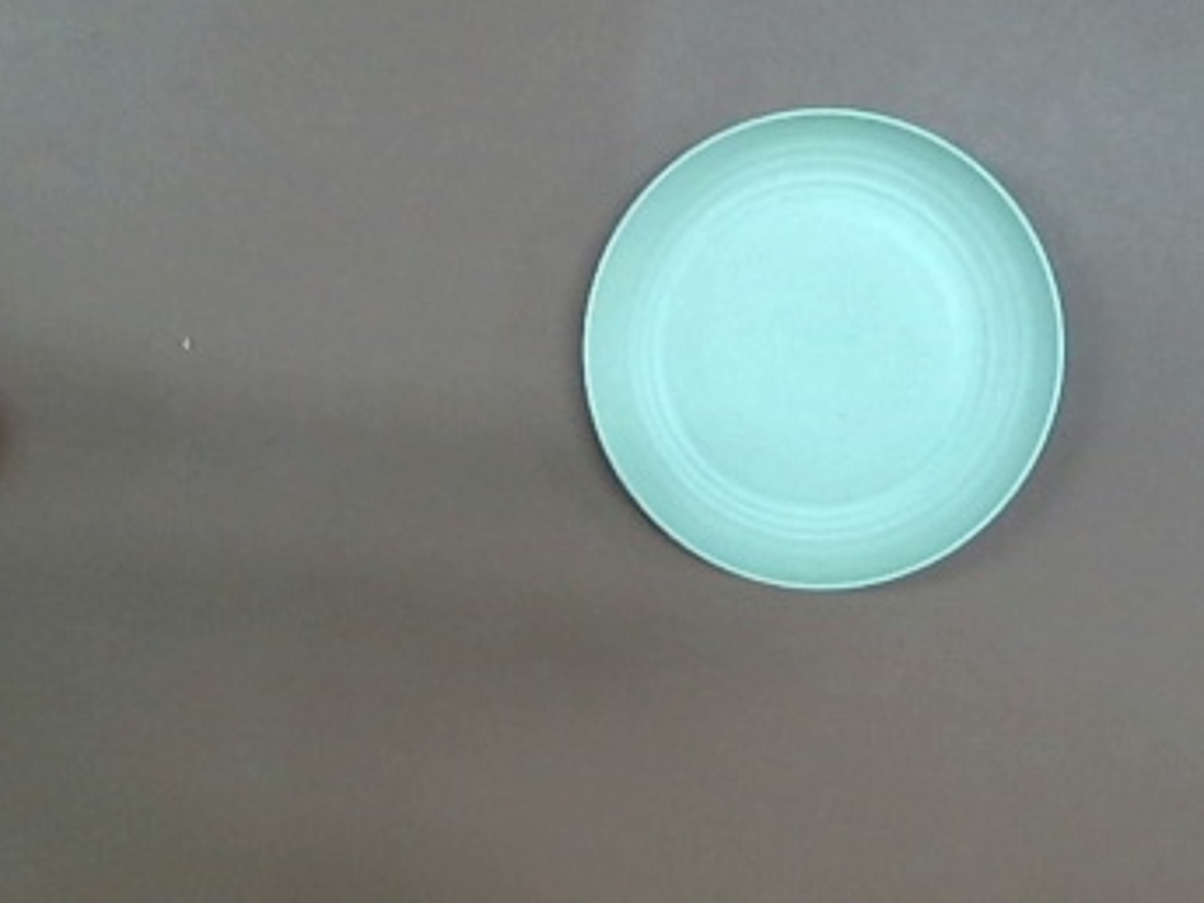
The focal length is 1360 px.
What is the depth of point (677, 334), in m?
0.647
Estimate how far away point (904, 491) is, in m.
0.652
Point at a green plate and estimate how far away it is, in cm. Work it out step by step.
Location: (820, 327)
Edges: (586, 348), (1062, 348)
Size in pixels = 1062 - 586 = 476 px
True size: about 22.2 cm
Depth = focal length * true size / size in pixels = 1360 * 22.2 / 476 = 63.4 cm
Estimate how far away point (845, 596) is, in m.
0.671
